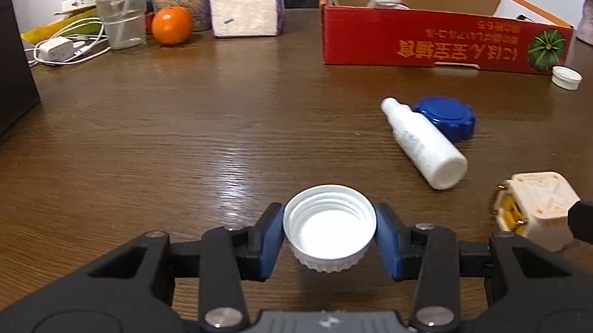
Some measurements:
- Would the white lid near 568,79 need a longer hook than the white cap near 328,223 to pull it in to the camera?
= yes
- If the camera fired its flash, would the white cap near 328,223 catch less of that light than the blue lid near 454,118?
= no
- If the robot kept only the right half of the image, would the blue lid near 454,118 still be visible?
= yes
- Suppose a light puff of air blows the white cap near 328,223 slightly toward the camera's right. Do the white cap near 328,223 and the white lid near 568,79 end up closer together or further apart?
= closer together
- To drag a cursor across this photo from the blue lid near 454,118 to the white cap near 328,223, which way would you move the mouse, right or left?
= left
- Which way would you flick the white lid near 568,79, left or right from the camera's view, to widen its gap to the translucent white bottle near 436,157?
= right
